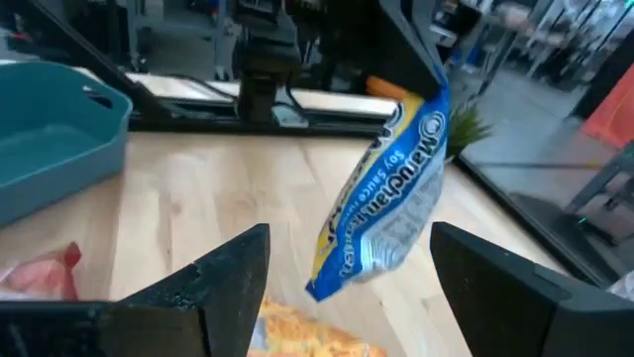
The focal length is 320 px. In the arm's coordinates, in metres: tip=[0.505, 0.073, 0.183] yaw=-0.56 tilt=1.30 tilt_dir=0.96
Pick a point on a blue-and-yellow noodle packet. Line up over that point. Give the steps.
Blue-and-yellow noodle packet: pixel (390, 192)
Spot straight below the gripper: below the image
Gap right in the image ≈ 0.029 m
Gap up in the image ≈ 0.049 m
Image right, in the arm's axes = (cos(yaw), sin(yaw)) = (cos(-0.56), sin(-0.56)) = (0.847, -0.531)
Image up, in the arm's axes = (-sin(yaw), cos(yaw)) = (0.531, 0.847)
Move = gap right × image right + gap up × image up = 0.029 × (0.847, -0.531) + 0.049 × (0.531, 0.847) = (0.051, 0.026) m
Target = tip + move = (0.505, 0.073) + (0.051, 0.026) = (0.556, 0.099) m
Length of the move = √(0.051² + 0.026²) = 0.057 m
Lined up before moving (within 0.02 m)? 0.057 ≥ 0.02, so no
